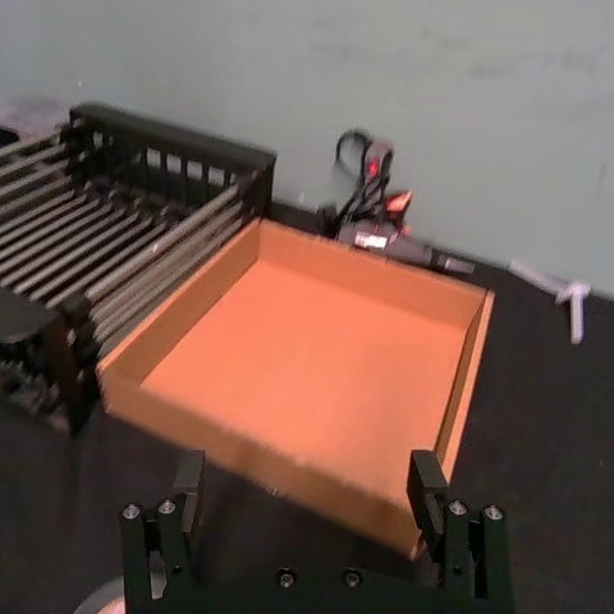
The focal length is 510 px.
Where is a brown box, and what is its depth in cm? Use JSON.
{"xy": [308, 358], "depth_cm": 36.0}
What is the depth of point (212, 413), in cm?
31.6
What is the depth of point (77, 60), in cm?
56.8
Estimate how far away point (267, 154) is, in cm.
42.0
